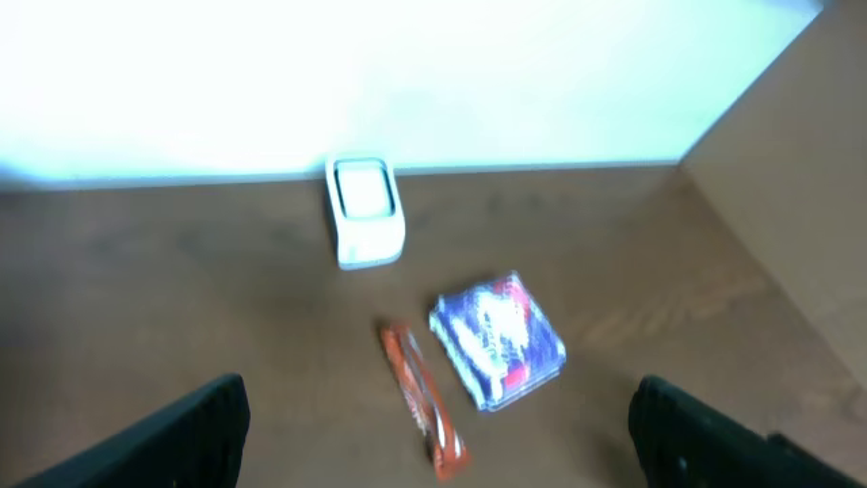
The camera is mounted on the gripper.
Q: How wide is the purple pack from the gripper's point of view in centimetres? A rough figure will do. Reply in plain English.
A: That'd be about 13 centimetres.
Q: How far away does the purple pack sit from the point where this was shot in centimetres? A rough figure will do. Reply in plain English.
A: Roughly 51 centimetres from the viewpoint.
